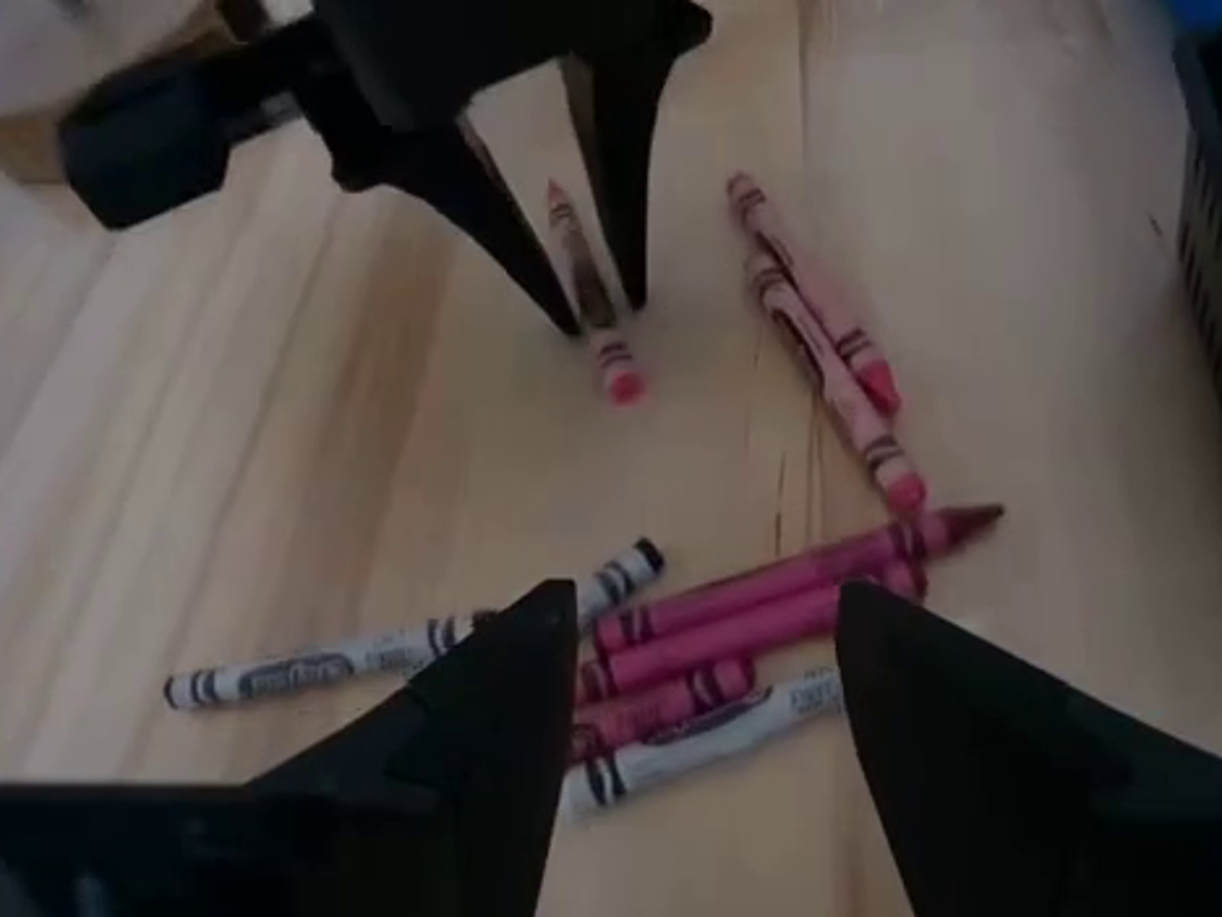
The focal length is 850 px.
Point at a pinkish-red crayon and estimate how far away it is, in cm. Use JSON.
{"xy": [920, 539], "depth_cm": 17.8}
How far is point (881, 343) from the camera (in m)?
0.21
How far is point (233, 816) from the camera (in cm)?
3.4
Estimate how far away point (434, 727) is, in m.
0.07
